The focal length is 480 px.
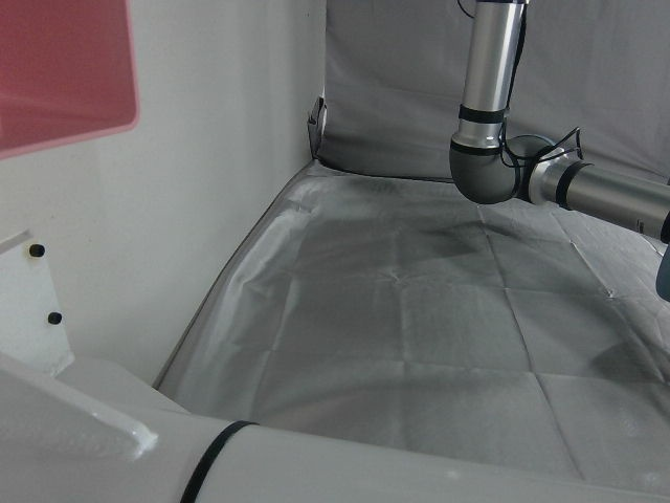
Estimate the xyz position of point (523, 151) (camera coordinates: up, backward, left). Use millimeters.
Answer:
(188, -910, -352)

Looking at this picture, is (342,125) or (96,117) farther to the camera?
(342,125)

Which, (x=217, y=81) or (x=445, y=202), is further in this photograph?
(x=445, y=202)

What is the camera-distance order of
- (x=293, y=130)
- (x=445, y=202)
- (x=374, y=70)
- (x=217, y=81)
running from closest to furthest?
(x=217, y=81) → (x=293, y=130) → (x=445, y=202) → (x=374, y=70)

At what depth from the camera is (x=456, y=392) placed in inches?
24.25

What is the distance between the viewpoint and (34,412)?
25.9 cm

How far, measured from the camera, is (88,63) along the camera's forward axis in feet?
1.024

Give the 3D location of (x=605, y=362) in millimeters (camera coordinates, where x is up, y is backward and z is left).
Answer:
(-157, -683, -381)

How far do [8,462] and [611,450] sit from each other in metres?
0.585

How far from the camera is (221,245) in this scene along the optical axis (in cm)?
74.7

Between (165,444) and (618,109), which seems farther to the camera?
(618,109)

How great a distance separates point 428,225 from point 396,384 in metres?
0.482

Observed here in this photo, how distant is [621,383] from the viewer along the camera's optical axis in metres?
0.649

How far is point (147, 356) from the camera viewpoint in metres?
0.562

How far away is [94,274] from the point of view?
453 mm

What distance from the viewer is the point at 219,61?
26.32 inches

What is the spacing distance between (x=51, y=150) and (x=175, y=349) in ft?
1.066

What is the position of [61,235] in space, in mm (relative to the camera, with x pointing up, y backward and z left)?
(13, -404, 231)

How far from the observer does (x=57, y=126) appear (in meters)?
0.283

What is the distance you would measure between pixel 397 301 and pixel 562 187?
1.239 ft

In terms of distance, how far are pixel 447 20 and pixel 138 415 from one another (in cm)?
119.5

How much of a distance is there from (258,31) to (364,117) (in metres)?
0.577

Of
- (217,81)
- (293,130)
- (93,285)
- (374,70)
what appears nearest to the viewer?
(93,285)
